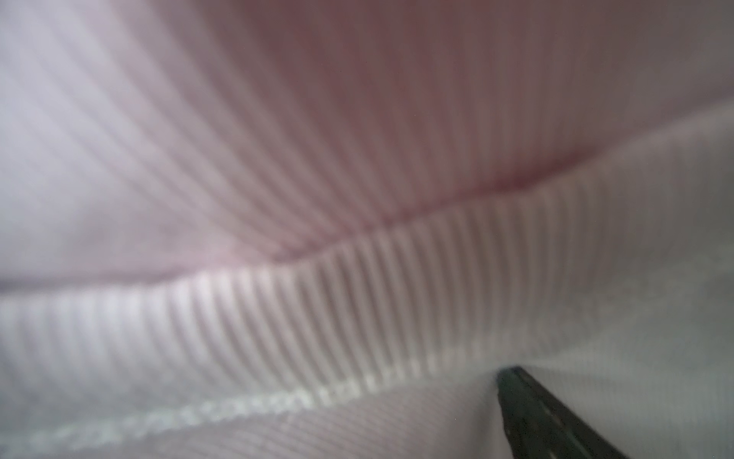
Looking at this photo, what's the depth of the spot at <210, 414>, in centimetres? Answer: Around 10.3cm.
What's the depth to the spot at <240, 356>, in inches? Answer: It's 3.9in away.
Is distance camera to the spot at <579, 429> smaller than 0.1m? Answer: yes
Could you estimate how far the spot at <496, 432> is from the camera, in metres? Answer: I'd say 0.136m.
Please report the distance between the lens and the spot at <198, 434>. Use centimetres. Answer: Close to 7.2cm.
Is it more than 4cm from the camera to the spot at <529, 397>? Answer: yes
